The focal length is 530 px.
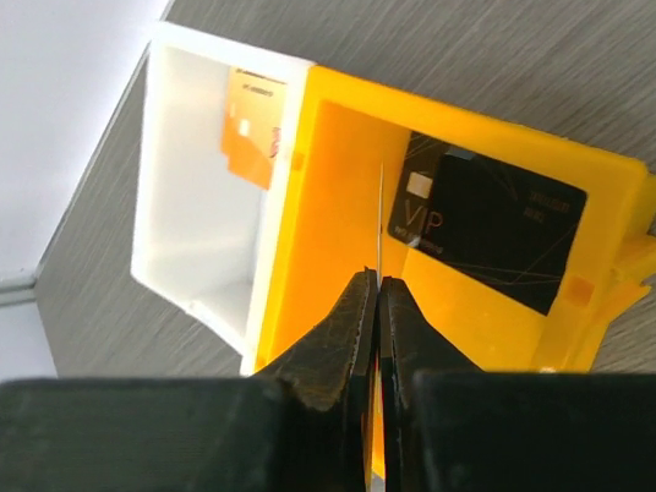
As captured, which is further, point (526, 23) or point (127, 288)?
point (127, 288)

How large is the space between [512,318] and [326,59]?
0.563 ft

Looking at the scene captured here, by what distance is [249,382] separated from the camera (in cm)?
3.6

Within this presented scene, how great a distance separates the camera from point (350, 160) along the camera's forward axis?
20.6 cm

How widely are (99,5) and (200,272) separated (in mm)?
234

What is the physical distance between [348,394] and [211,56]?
0.655 ft

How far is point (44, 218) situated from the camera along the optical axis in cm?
64.9

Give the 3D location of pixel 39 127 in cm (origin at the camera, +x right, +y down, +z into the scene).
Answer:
(-26.2, -10.9, 51.2)

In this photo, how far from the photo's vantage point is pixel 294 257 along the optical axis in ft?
0.69

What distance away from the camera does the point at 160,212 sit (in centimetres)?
30.5

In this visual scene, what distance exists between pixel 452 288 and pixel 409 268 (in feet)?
0.09

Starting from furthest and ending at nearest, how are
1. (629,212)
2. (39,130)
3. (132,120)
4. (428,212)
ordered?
(39,130) > (132,120) > (428,212) > (629,212)

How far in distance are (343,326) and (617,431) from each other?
0.254 feet

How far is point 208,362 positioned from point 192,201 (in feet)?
0.53

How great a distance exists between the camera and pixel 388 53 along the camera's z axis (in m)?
0.26

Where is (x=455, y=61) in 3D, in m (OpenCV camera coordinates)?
(0.058, -0.084, 0.233)

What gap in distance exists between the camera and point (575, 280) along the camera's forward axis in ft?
0.42

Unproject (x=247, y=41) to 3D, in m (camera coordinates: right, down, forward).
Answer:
(-0.050, -0.131, 0.341)

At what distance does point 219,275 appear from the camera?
1.133ft

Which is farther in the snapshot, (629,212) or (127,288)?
(127,288)

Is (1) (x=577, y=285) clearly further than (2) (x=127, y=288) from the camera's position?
No

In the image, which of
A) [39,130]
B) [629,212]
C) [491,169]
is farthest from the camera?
[39,130]

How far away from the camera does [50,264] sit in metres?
0.68
